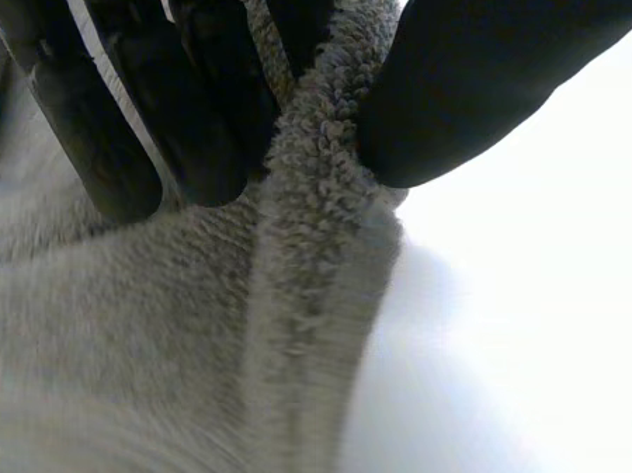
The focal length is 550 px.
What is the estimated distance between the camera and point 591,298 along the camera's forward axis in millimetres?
222

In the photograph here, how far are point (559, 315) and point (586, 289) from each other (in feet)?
0.051

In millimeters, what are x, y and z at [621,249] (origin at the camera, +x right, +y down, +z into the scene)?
(121, 5, 230)

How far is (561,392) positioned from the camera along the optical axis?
0.208 meters

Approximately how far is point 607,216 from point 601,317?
44 millimetres

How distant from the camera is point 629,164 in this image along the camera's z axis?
24.5 centimetres

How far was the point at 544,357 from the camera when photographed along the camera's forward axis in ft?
0.700

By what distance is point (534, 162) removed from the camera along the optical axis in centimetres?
24.9

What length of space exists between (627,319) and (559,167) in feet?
0.226

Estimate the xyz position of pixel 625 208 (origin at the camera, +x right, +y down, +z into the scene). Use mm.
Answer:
(128, -12, 237)

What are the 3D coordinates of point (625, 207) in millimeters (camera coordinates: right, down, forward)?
(128, -13, 238)

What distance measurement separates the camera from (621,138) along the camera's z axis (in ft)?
0.825

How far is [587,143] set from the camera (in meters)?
0.251

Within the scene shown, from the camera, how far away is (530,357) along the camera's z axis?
214mm

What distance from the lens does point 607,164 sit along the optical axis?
0.246 metres
